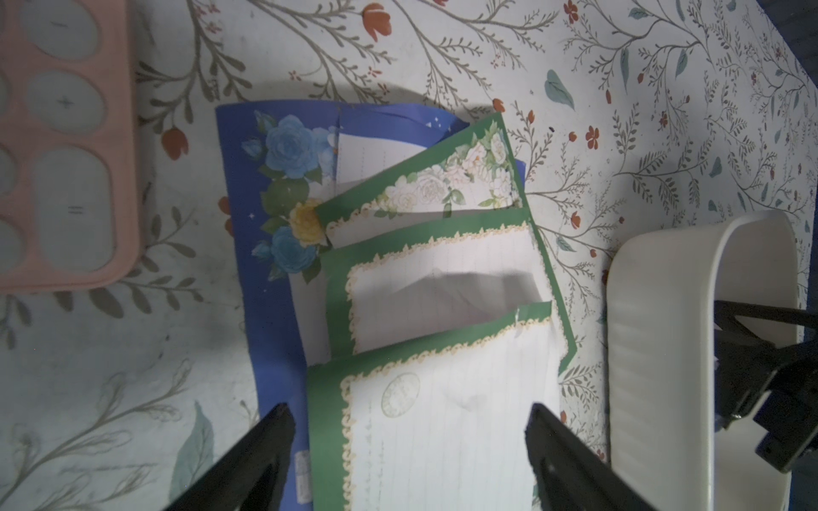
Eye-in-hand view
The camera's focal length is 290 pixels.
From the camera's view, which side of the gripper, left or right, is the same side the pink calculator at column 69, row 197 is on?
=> left
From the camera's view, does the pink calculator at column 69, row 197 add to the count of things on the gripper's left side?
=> yes
